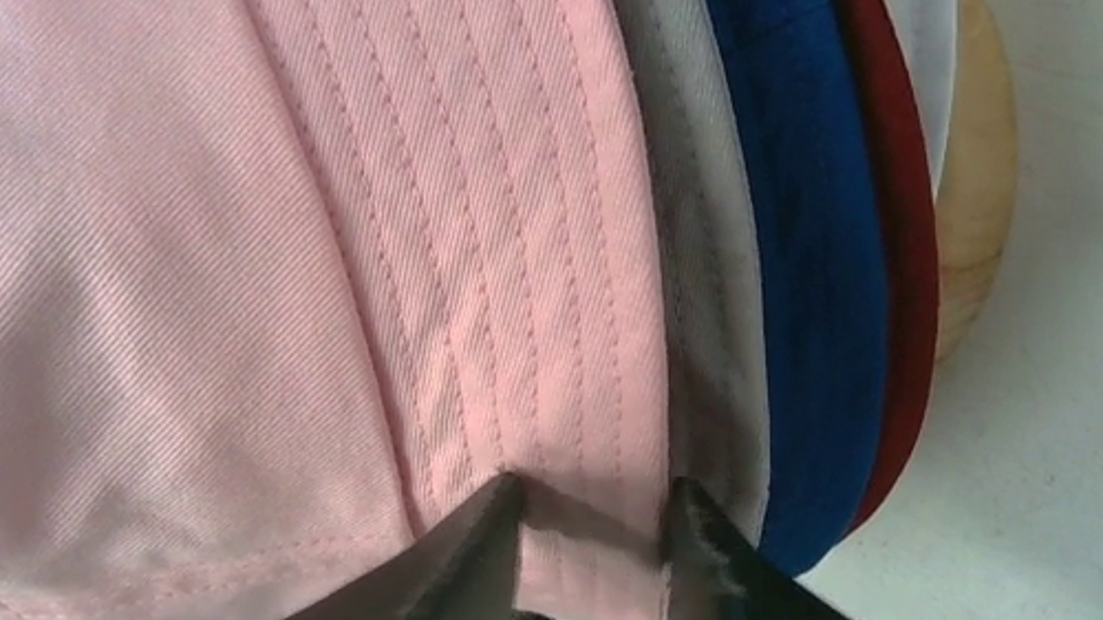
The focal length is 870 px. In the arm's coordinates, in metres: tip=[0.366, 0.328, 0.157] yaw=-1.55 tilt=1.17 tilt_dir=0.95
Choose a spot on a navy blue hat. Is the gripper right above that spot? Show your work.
Navy blue hat: pixel (804, 190)
Where the gripper would land: (592, 497)
Offset right in the image ≈ 0.018 m
Offset up in the image ≈ 0.052 m
Image right, in the arm's axes = (cos(yaw), sin(yaw)) = (cos(-1.55), sin(-1.55)) = (0.021, -1.000)
Image up, in the arm's axes = (-sin(yaw), cos(yaw)) = (1.000, 0.021)
Move = offset right × image right + offset up × image up = 0.018 × (0.021, -1.000) + 0.052 × (1.000, 0.021) = (0.052, -0.017) m
Target = tip + move = (0.366, 0.328) + (0.052, -0.017) = (0.418, 0.311) m
Length of the move = √(0.052² + (-0.017)²) = 0.055 m
Lined up (within 0.02 m)? 0.055 ≥ 0.02, so no
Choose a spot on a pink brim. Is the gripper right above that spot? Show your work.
Pink brim: pixel (594, 510)
Where the gripper would land: (592, 497)
Offset right in the image ≈ 0.001 m
Offset up in the image ≈ -0.002 m
Image right, in the arm's axes = (cos(yaw), sin(yaw)) = (cos(-1.55), sin(-1.55)) = (0.021, -1.000)
Image up, in the arm's axes = (-sin(yaw), cos(yaw)) = (1.000, 0.021)
Move = offset right × image right + offset up × image up = 0.001 × (0.021, -1.000) + (-0.002) × (1.000, 0.021) = (-0.002, -0.001) m
Target = tip + move = (0.366, 0.328) + (-0.002, -0.001) = (0.364, 0.327) m
Length of the move = √((-0.002)² + (-0.001)²) = 0.002 m
Lined up (within 0.02 m)? 0.002 < 0.02, so yes
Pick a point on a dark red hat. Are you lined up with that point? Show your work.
Dark red hat: pixel (903, 301)
Where the gripper would land: (592, 497)
Offset right in the image ≈ 0.020 m
Offset up in the image ≈ 0.034 m
Image right, in the arm's axes = (cos(yaw), sin(yaw)) = (cos(-1.55), sin(-1.55)) = (0.021, -1.000)
Image up, in the arm's axes = (-sin(yaw), cos(yaw)) = (1.000, 0.021)
Move = offset right × image right + offset up × image up = 0.020 × (0.021, -1.000) + 0.034 × (1.000, 0.021) = (0.034, -0.019) m
Target = tip + move = (0.366, 0.328) + (0.034, -0.019) = (0.400, 0.309) m
Length of the move = √(0.034² + (-0.019)²) = 0.039 m
Lined up (within 0.02 m)? 0.039 ≥ 0.02, so no
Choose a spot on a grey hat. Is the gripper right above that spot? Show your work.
Grey hat: pixel (695, 190)
Where the gripper would land: (592, 497)
Offset right in the image ≈ 0.016 m
Offset up in the image ≈ 0.053 m
Image right, in the arm's axes = (cos(yaw), sin(yaw)) = (cos(-1.55), sin(-1.55)) = (0.021, -1.000)
Image up, in the arm's axes = (-sin(yaw), cos(yaw)) = (1.000, 0.021)
Move = offset right × image right + offset up × image up = 0.016 × (0.021, -1.000) + 0.053 × (1.000, 0.021) = (0.053, -0.015) m
Target = tip + move = (0.366, 0.328) + (0.053, -0.015) = (0.419, 0.313) m
Length of the move = √(0.053² + (-0.015)²) = 0.055 m
Lined up (within 0.02 m)? 0.055 ≥ 0.02, so no
